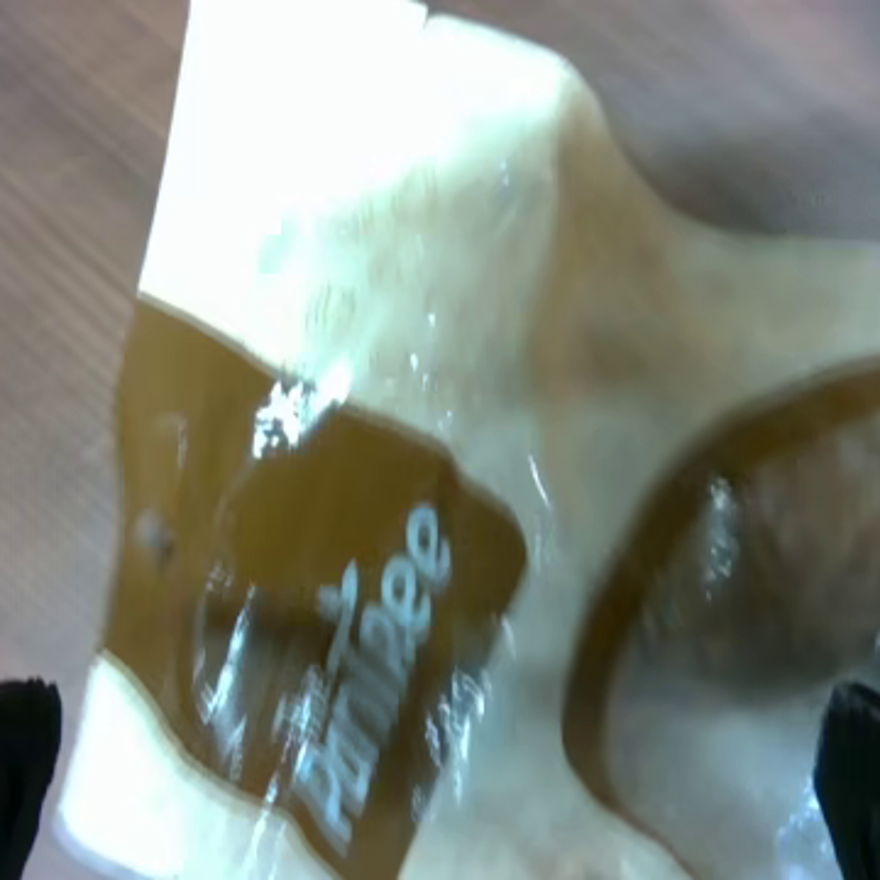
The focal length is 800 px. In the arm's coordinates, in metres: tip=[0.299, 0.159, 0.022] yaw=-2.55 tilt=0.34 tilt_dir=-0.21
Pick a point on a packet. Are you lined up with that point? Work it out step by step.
Packet: at (387, 490)
Going straight down, the gripper lands at: (472, 634)
Gap right in the image: about -0.014 m
Gap up in the image: about 0.021 m
Image right, in the arm's axes = (cos(yaw), sin(yaw)) = (cos(-2.55), sin(-2.55)) = (-0.830, -0.558)
Image up, in the arm's axes = (-sin(yaw), cos(yaw)) = (0.558, -0.830)
Move = gap right * image right + gap up * image up = -0.014 * (-0.830, -0.558) + 0.021 * (0.558, -0.830) = (0.023, -0.010) m
Goal = tip + move = (0.299, 0.159) + (0.023, -0.010) = (0.322, 0.149) m
Distance to move = sqrt(0.023^2 + (-0.010)^2) = 0.025 m
Lined up (within 0.02 m)? 0.025 >= 0.02, so no
